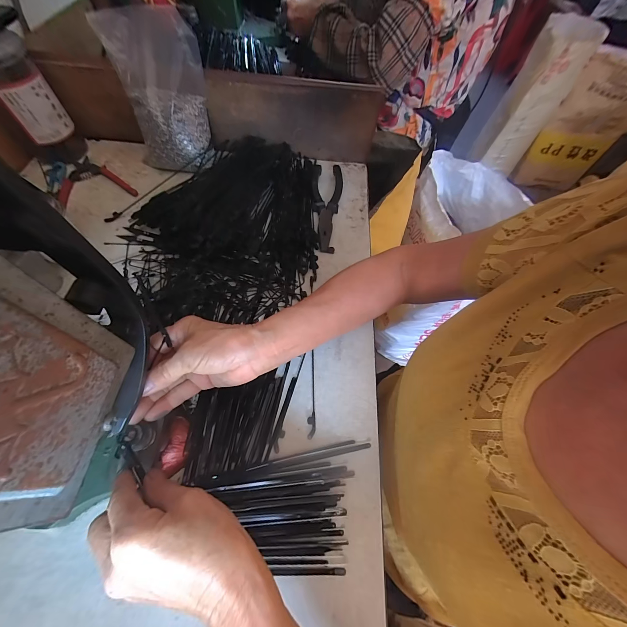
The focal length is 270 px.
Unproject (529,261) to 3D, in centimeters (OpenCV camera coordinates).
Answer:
(16.6, -4.0, 21.1)

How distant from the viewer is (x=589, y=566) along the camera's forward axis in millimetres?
131

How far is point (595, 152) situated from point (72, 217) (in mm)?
2347

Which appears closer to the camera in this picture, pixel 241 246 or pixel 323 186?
pixel 241 246

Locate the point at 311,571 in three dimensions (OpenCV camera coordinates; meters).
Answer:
(-0.001, 0.225, 0.239)

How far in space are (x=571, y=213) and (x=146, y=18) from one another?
22.40 inches

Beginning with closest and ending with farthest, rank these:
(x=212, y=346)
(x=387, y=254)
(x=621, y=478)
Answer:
(x=621, y=478) → (x=212, y=346) → (x=387, y=254)

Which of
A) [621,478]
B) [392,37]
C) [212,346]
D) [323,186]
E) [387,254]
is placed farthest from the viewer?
[392,37]

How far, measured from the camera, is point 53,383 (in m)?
0.118

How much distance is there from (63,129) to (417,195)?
31.07 inches

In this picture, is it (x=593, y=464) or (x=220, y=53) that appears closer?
(x=593, y=464)

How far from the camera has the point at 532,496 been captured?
15.7 cm

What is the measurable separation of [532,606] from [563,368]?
0.422 feet

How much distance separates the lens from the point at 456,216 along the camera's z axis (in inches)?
33.59

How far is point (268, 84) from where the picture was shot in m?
0.433

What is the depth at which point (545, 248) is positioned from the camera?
0.203m

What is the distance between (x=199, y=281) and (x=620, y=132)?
7.530 ft

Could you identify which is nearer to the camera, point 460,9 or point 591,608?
point 591,608

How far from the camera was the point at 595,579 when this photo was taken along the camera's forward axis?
0.129 m

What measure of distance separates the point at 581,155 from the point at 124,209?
222.1 centimetres

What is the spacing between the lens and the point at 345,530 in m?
0.256

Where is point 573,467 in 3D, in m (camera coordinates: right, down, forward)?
(0.135, 0.080, 0.143)

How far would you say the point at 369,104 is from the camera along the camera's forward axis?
442 millimetres
